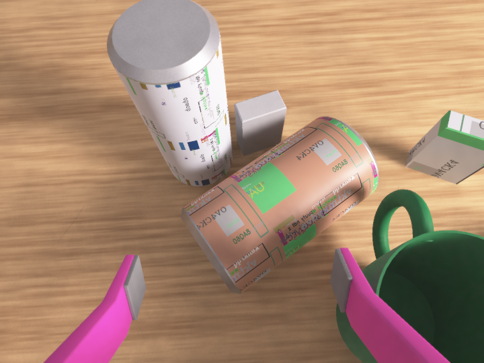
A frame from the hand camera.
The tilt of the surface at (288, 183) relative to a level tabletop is 2 deg.
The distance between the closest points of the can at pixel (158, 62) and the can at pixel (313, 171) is 0.6 inches.
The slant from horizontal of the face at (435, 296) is 84 deg.
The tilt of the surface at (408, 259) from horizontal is 85 deg.
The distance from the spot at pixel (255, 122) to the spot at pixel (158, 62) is 4.0 inches.
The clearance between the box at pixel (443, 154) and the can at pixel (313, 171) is 1.9 inches.
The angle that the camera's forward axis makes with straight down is 22 deg.
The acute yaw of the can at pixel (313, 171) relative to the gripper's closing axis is 34 deg.
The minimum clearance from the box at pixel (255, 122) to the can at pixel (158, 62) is 0.3 inches.
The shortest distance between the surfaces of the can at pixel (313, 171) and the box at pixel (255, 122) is 0.5 inches.
